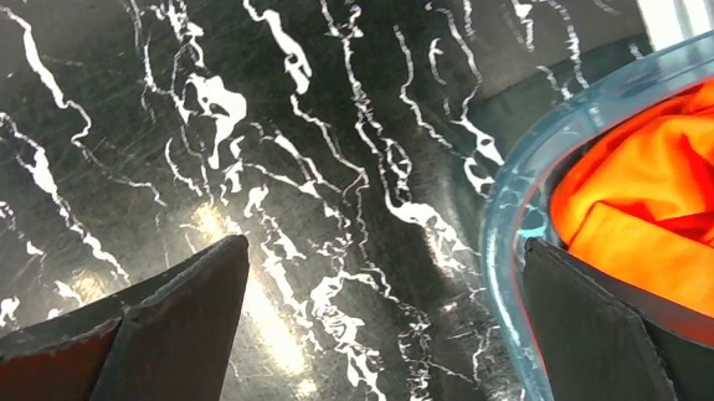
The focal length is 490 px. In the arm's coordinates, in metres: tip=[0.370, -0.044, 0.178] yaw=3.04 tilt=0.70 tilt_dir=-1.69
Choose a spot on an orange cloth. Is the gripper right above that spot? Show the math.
Orange cloth: pixel (671, 204)
Spot straight below the gripper: (381, 173)
Offset right in the image ≈ 0.167 m
Offset up in the image ≈ -0.014 m
Image right, in the arm's axes = (cos(yaw), sin(yaw)) = (cos(3.04), sin(3.04)) = (-0.995, 0.101)
Image up, in the arm's axes = (-sin(yaw), cos(yaw)) = (-0.101, -0.995)
Move = offset right × image right + offset up × image up = 0.167 × (-0.995, 0.101) + (-0.014) × (-0.101, -0.995) = (-0.165, 0.031) m
Goal = tip + move = (0.370, -0.044) + (-0.165, 0.031) = (0.205, -0.013) m
Distance to move = √((-0.165)² + 0.031²) = 0.168 m
Lined up (within 0.02 m)? 0.168 ≥ 0.02, so no
